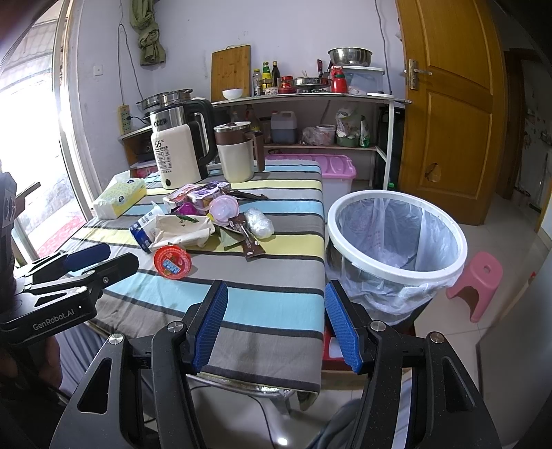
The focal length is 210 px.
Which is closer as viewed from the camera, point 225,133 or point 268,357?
point 268,357

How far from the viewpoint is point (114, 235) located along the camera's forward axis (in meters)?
0.35

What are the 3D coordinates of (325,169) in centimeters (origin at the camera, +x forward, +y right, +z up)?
(105.2, 26.9, 32.9)

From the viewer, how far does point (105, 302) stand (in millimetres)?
208

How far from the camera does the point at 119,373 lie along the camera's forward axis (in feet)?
0.14

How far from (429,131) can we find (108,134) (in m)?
2.05

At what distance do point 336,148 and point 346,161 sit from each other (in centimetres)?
20.2

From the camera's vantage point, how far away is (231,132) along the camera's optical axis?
0.42m

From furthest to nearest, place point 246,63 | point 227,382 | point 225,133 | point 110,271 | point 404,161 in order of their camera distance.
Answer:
1. point 246,63
2. point 404,161
3. point 225,133
4. point 227,382
5. point 110,271

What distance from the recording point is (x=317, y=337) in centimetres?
17.4

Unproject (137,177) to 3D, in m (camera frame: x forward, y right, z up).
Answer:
(1.360, -1.063, 0.428)

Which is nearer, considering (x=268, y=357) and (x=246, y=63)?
(x=268, y=357)

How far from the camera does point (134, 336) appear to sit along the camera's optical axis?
6.68 inches

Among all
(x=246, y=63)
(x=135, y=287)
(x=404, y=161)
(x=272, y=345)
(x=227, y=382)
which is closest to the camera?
(x=227, y=382)

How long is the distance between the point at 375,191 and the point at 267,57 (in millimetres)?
1350

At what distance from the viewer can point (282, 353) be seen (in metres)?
0.16

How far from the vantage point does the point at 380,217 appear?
40.1cm

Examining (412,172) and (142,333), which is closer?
(142,333)

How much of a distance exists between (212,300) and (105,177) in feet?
5.19

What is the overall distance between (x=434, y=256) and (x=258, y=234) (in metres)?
0.32

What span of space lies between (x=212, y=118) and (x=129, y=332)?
1.520 feet

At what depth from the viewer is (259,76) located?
1.16 meters

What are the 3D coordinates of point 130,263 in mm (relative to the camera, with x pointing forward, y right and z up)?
(144, -119, -25)
